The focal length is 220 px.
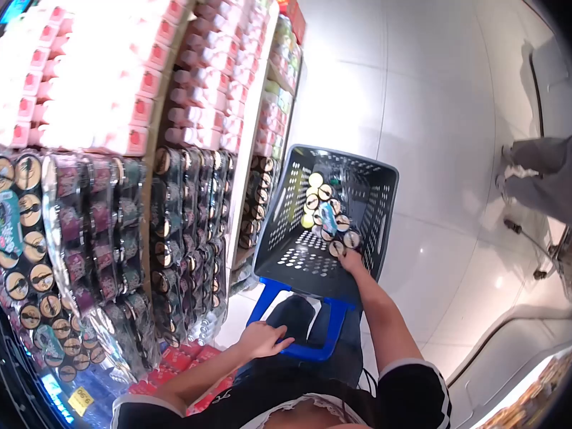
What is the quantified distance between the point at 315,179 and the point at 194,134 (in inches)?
24.27

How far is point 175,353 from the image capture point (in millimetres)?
1354

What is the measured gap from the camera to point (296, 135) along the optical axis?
1182mm

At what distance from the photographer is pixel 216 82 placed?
519 mm

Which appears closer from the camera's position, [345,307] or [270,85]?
[345,307]

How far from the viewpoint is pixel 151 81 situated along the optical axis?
0.299m

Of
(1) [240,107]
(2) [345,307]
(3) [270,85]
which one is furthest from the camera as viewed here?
(3) [270,85]

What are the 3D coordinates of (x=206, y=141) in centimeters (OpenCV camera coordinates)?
(-21.5, -20.1, 55.1)

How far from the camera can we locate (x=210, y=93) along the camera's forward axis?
527 millimetres

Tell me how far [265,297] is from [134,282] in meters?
0.349

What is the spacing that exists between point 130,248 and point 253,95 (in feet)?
2.079

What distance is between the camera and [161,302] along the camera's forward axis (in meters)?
0.515

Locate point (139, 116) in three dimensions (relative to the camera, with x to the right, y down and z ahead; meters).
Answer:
(-0.269, -0.183, 0.311)

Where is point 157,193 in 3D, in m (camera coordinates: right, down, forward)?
(-0.303, -0.050, 0.456)

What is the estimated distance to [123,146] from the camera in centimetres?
29.9

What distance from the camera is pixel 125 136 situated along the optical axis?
29.5 centimetres

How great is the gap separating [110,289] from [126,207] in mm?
174

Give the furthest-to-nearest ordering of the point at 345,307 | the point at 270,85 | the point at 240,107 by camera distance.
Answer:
the point at 270,85, the point at 240,107, the point at 345,307

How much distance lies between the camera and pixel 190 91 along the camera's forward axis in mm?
475

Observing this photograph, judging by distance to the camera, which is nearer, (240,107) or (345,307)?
(345,307)

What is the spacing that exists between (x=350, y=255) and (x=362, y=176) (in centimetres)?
53.4

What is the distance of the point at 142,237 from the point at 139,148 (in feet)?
0.619
